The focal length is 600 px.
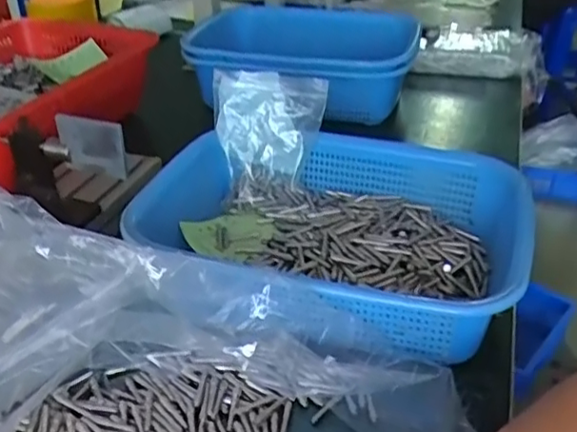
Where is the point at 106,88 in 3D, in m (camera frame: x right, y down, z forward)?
(-0.211, -0.147, 0.700)

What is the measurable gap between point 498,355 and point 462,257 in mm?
102

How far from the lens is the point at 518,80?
94.9 cm

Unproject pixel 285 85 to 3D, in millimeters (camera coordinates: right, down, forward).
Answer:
(-3, -119, 547)

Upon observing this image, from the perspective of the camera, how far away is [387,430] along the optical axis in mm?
366

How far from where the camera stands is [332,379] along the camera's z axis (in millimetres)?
398

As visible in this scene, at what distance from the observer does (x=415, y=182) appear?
0.55m

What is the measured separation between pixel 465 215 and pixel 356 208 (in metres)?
0.10

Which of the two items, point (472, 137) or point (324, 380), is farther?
point (472, 137)

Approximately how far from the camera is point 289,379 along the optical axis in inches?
15.80

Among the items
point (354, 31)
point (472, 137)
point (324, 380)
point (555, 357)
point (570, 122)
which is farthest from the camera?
point (570, 122)

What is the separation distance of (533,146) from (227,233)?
6.046ft

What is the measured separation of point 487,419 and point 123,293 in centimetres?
23.8

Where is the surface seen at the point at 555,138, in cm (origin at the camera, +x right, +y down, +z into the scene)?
(94.7, -27.5, 214.2)

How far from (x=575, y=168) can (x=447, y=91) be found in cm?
139.8

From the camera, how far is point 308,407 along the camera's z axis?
0.39 m

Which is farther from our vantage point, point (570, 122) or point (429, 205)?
point (570, 122)

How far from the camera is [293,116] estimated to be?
21.66 inches

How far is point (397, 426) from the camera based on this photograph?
36.8cm

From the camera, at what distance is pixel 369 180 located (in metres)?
0.57

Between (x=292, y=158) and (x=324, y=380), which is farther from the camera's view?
(x=292, y=158)

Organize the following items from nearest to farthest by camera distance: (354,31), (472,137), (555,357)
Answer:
(472,137), (354,31), (555,357)

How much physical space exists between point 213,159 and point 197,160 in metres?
0.01
